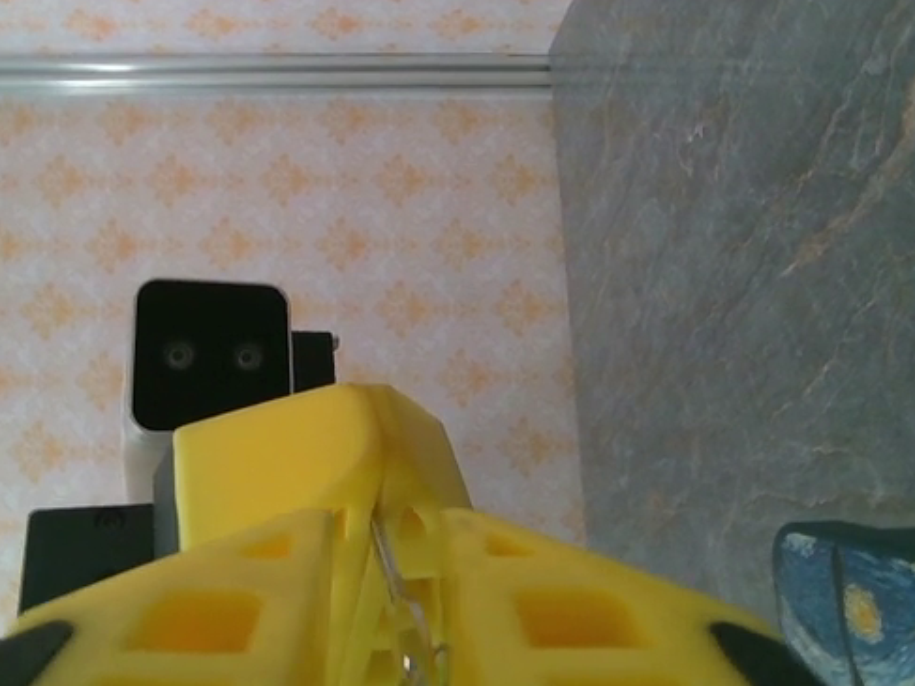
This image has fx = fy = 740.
Operator: How far ahead of the fingertips, in the direction they point, is the box at (887, 611), in centimetres? Number only.
Robot: 4.6
Operator: up/down in my cam frame to face the box at (887, 611)
Robot: down
Operator: Relative to the gripper, how far over to the left or right is the box at (887, 611), in centimetres? Number only. Count right as positive.
Robot: 11.4
